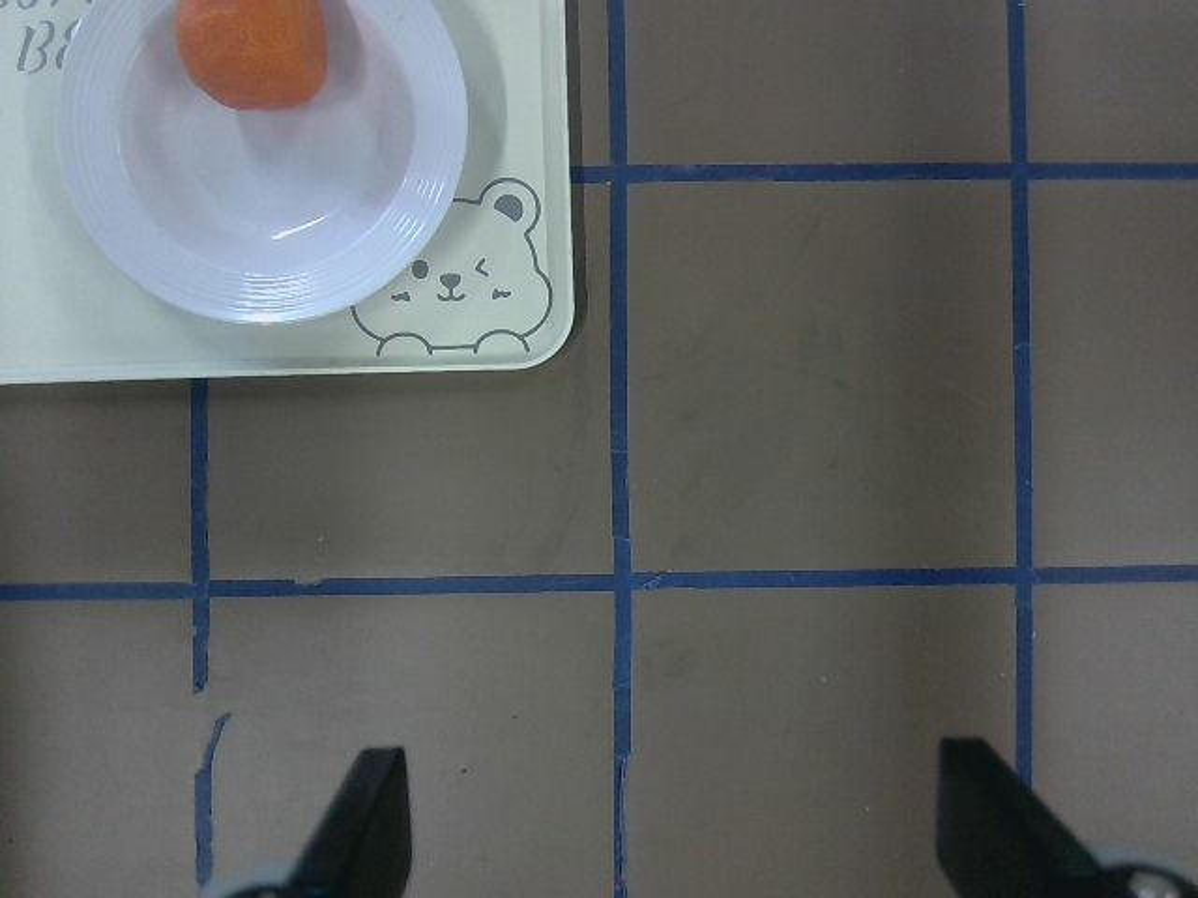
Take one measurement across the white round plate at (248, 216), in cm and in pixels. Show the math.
Real size ≈ 22.6 cm
Edges: (62, 160), (461, 160)
Size in the image = 461 - 62 = 399 px
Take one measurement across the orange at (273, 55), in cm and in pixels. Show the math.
Real size ≈ 7.1 cm
Edges: (182, 55), (326, 55)
Size in the image = 326 - 182 = 144 px
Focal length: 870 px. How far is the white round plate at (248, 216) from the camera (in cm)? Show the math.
Distance from the camera = focal length × real size / size in the image = 870 × 22.6 / 399 = 49.3 cm
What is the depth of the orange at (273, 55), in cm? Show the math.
Distance from the camera = focal length × real size / size in the image = 870 × 7.1 / 144 = 42.9 cm
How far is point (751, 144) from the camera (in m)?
0.51
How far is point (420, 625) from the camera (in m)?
0.51
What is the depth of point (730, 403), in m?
0.51
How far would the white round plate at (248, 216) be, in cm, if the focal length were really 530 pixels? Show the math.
Distance from the camera = focal length × real size / size in the image = 530 × 22.6 / 399 = 30.0 cm
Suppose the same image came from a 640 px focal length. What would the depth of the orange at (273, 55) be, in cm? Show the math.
Distance from the camera = focal length × real size / size in the image = 640 × 7.1 / 144 = 31.6 cm
